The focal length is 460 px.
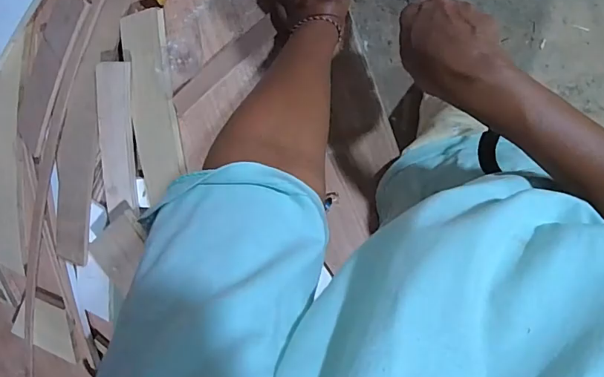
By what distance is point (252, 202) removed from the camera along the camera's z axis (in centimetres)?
22.0

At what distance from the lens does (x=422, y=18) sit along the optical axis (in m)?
0.30

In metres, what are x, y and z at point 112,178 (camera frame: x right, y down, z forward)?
(-0.243, -0.014, 0.544)

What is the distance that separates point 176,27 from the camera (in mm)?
489

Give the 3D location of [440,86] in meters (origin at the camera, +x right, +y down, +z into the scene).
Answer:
(0.086, -0.066, 0.278)

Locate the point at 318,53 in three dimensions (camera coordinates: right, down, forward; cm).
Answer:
(1.0, -10.6, 35.4)

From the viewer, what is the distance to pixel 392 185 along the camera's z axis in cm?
43.6

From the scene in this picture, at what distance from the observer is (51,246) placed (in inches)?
24.28

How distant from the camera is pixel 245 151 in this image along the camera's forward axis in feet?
0.84

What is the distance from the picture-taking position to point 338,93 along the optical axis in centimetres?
46.8

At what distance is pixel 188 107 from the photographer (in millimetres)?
515

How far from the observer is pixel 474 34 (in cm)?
27.5
